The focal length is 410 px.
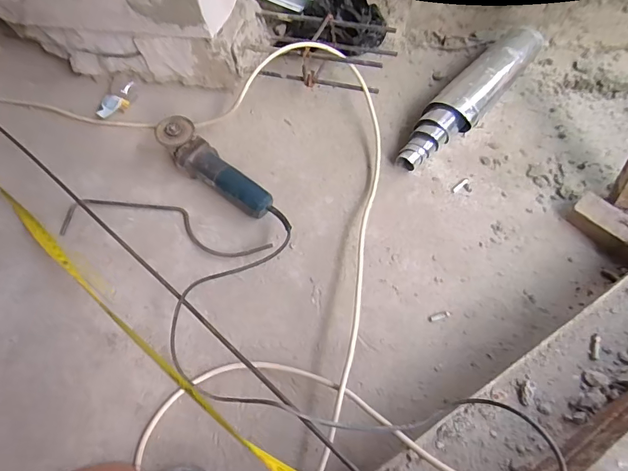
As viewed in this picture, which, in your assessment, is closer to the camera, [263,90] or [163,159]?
[163,159]

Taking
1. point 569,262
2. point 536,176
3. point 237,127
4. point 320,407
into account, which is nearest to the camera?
point 320,407

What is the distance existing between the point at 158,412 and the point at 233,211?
37.0 cm

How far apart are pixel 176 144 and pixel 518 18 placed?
82.9 centimetres

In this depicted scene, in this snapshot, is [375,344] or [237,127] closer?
[375,344]

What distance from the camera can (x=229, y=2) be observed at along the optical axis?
817 millimetres

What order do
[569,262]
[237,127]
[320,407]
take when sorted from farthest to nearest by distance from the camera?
[237,127] > [569,262] > [320,407]

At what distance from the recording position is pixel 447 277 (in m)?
0.719

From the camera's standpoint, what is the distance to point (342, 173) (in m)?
0.828

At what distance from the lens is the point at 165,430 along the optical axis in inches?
24.15

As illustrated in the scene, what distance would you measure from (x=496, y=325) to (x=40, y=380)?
0.738 meters

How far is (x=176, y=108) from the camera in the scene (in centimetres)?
92.1

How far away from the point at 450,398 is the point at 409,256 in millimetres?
241

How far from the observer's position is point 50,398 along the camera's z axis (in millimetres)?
639

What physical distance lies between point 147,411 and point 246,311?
21.2 cm

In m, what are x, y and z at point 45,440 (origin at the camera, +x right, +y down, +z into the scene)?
(-0.397, 0.302, 0.607)

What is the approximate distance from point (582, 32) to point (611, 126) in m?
0.269

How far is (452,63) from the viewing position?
3.083ft

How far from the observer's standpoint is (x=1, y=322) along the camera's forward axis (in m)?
0.704

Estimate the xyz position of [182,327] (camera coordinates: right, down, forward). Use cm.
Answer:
(-22.4, 15.7, 70.2)

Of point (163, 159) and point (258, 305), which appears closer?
point (258, 305)

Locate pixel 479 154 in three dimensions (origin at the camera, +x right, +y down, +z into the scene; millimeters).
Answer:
(336, -164, 833)

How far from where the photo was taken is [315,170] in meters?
0.838
